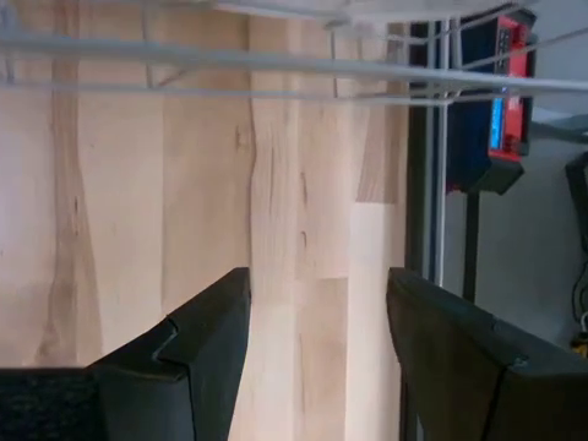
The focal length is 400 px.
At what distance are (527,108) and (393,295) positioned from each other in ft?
3.849

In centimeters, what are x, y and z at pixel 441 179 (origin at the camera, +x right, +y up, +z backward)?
(11.5, 3.2, -31.0)

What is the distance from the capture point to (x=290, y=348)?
0.271 meters

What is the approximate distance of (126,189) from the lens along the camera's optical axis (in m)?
0.221

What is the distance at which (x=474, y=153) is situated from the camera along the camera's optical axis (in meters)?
1.032

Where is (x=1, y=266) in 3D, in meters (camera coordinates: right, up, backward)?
(-0.144, -0.023, -0.196)

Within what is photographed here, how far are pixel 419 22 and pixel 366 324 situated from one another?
0.764 ft

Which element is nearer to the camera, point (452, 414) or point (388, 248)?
point (452, 414)

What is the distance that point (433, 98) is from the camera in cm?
30.9

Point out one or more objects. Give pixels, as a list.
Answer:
- rack (272,59)

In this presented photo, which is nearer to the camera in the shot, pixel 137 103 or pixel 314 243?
pixel 137 103

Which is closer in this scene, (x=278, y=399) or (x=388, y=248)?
(x=278, y=399)

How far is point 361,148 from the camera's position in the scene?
0.292m

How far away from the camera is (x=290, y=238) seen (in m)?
0.268

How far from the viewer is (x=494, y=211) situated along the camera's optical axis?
158.8 cm

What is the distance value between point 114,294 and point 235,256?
7.2 cm

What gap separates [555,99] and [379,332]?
5.954 feet

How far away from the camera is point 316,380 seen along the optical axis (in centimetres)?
28.1
